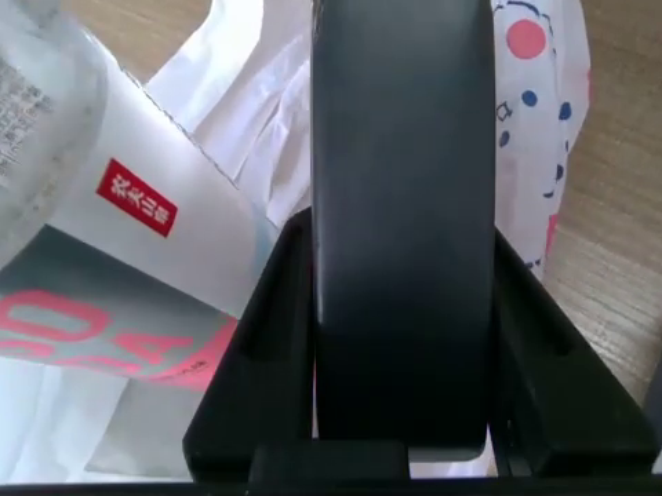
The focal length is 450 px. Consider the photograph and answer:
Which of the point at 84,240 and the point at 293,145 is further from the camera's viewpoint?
the point at 293,145

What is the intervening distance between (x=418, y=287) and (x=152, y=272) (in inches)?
1.82

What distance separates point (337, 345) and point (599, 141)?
0.572 ft

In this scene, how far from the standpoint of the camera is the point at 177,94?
0.227 metres

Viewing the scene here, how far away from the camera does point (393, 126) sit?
0.077m

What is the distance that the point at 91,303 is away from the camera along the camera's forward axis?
0.072 metres

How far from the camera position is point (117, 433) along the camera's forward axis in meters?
0.201

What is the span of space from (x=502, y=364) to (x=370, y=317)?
0.026m

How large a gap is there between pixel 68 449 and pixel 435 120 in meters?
0.207

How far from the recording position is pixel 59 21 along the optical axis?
0.065m

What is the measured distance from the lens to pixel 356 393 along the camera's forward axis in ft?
0.276

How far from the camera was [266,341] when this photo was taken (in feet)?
0.270

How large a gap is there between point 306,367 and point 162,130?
0.159ft

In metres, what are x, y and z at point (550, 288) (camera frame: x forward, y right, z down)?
(0.177, 0.088, 0.016)

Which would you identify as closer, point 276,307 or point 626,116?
point 276,307

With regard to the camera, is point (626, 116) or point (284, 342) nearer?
point (284, 342)

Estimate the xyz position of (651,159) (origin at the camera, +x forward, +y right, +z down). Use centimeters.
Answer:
(18.5, 13.6, -3.8)

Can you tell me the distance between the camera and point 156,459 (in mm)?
193

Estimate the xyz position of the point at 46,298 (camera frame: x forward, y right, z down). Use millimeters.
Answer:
(66, -41, 7)

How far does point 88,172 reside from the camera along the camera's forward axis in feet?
0.207

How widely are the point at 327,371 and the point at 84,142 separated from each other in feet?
0.177

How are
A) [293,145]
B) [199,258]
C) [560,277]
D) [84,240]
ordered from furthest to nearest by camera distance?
[293,145] → [560,277] → [199,258] → [84,240]

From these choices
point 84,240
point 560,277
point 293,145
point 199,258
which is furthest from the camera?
point 293,145
